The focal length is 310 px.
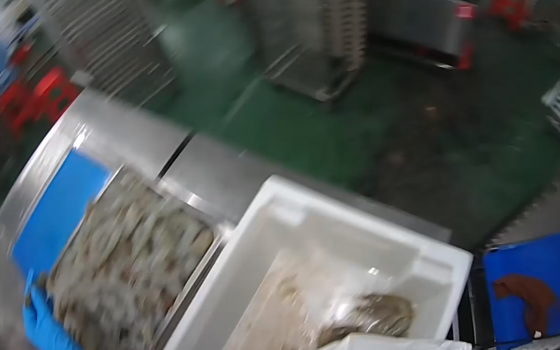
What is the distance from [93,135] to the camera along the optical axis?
1142 millimetres

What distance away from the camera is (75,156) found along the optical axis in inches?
35.68

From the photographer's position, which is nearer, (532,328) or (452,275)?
(452,275)

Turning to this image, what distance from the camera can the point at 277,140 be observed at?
6.201 feet

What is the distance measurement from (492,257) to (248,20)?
226.0 centimetres

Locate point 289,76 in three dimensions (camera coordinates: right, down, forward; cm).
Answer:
(5.7, -62.2, 189.2)

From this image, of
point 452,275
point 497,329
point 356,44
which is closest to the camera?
point 452,275

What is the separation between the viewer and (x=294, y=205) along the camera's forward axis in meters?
0.56

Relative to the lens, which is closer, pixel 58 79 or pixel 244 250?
pixel 244 250

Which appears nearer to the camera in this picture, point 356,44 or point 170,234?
point 170,234

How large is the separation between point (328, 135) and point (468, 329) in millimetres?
1361

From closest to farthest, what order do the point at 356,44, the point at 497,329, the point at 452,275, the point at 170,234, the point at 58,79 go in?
the point at 452,275 < the point at 170,234 < the point at 497,329 < the point at 356,44 < the point at 58,79

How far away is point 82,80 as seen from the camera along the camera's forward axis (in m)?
1.78

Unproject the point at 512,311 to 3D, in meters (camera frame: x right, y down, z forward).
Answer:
(0.661, 0.415, 0.642)

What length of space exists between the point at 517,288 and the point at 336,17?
1.42 m

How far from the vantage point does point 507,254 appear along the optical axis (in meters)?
0.73

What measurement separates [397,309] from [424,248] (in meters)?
0.18

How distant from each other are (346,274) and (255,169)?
14.92 inches

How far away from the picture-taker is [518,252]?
2.345ft

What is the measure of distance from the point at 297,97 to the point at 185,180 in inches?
50.13

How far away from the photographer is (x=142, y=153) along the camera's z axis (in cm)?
105.2

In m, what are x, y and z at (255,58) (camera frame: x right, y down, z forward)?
(-0.185, -0.831, 2.091)

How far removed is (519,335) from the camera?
1.958ft
